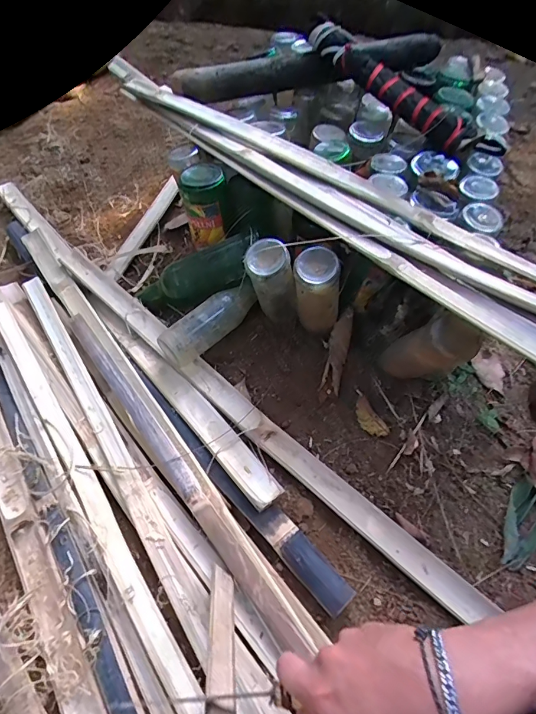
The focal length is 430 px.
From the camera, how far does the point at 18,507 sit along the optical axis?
22.47 inches

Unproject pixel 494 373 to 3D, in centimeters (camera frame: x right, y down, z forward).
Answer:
(35.4, 2.5, 67.6)

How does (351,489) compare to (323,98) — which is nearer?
(351,489)

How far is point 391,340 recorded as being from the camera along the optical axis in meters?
0.63

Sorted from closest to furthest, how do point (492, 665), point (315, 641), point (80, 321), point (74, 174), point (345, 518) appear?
point (492, 665) → point (315, 641) → point (345, 518) → point (80, 321) → point (74, 174)

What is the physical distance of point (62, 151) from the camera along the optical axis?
1.06 metres

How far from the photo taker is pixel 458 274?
0.49m

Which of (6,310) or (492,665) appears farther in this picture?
(6,310)

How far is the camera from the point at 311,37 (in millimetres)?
729

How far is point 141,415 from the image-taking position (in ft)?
1.99

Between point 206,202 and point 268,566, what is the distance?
0.51m

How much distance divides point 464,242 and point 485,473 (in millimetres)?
315

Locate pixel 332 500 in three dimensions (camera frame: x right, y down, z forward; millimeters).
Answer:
(83, 186, 560)

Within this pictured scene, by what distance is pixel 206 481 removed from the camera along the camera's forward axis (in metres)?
0.56

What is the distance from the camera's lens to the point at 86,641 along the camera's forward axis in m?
0.48

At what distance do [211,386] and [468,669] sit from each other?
0.45 meters

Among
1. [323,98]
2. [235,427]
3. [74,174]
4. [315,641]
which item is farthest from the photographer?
[74,174]

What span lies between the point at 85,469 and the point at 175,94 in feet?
1.97

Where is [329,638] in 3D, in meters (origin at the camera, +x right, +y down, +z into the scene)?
(0.068, 0.316, 0.484)

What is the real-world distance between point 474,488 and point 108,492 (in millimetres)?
493

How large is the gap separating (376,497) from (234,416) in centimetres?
22.3

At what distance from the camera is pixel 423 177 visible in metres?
0.62

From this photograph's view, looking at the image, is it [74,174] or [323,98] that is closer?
[323,98]
